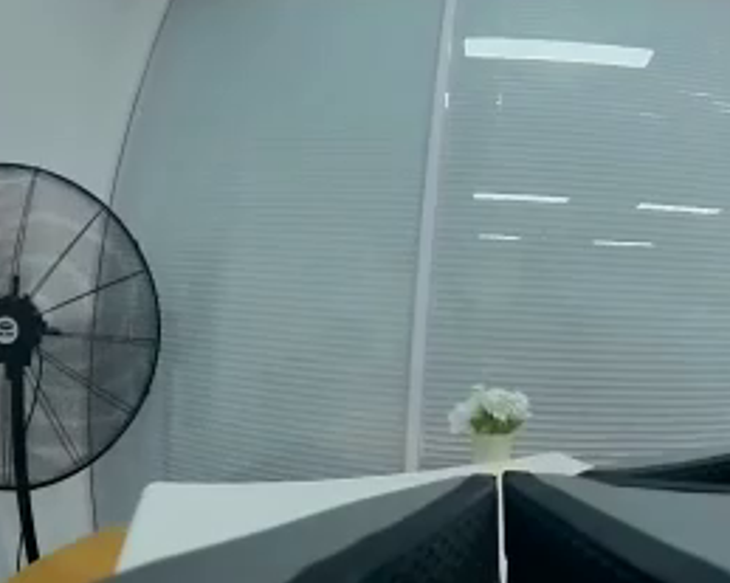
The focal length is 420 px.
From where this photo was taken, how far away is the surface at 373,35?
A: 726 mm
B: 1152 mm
B
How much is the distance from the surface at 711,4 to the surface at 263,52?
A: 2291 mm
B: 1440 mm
B
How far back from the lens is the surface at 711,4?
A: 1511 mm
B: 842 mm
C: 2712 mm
B
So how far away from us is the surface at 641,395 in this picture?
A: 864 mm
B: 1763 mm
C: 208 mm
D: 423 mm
A
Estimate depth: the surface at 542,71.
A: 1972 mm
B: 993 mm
B
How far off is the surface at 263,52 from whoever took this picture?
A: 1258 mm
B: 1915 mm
A
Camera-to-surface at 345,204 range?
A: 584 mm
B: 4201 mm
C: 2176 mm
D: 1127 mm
D
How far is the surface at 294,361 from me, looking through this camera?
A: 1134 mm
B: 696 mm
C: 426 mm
A
